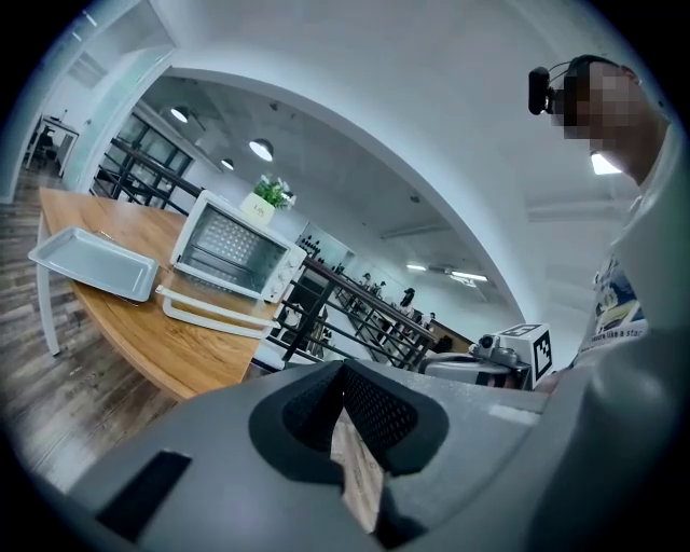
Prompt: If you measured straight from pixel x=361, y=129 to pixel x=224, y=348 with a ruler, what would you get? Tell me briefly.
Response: approx 176.9 cm

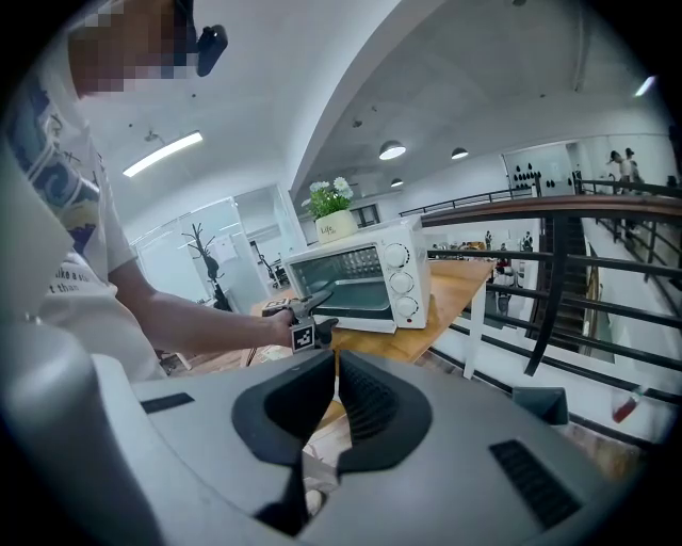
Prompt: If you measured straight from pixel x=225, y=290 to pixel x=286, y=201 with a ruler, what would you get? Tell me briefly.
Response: approx 216.5 cm

